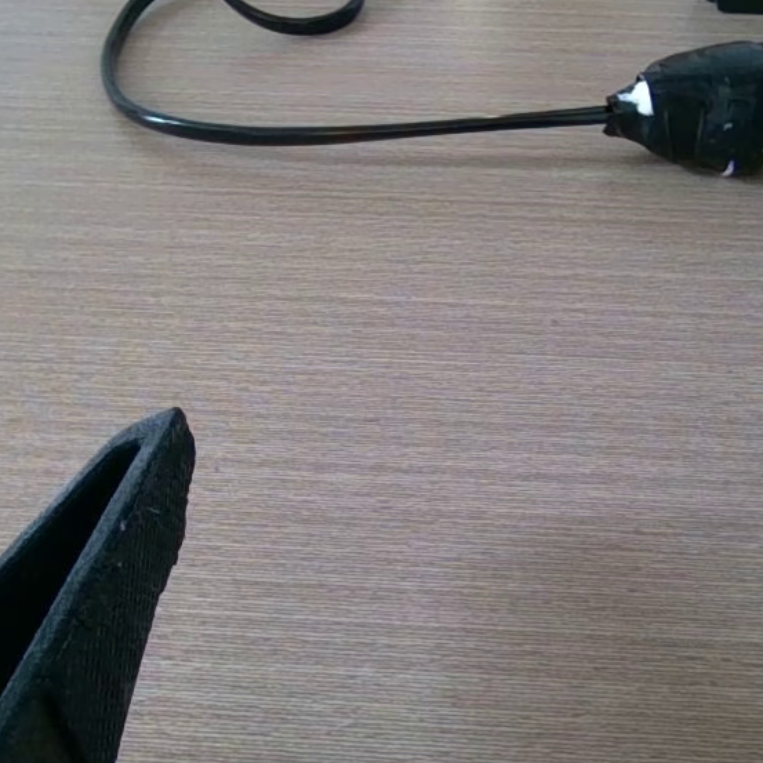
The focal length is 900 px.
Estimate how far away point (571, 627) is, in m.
0.148
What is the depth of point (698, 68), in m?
0.218
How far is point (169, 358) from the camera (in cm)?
19.0
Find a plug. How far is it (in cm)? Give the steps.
Pixel: (714, 105)
Edge pixels: (713, 45), (739, 174)
Span in the image = sqrt((739 - 713)^2 + (174 - 45)^2) = 132 px
Physical span: about 3.2 cm
Distance = focal length * physical span / span in the image = 900 * 3.2 / 132 = 21.8 cm
